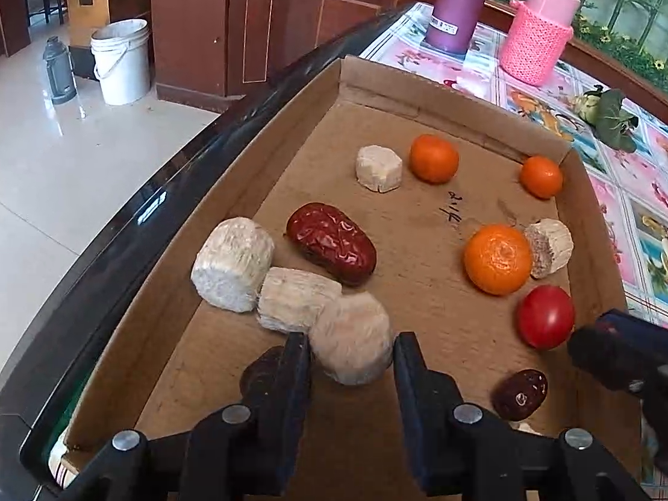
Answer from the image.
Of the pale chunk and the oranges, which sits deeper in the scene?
the oranges
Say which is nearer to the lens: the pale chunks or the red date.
the pale chunks
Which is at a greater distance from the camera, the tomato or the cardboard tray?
the tomato
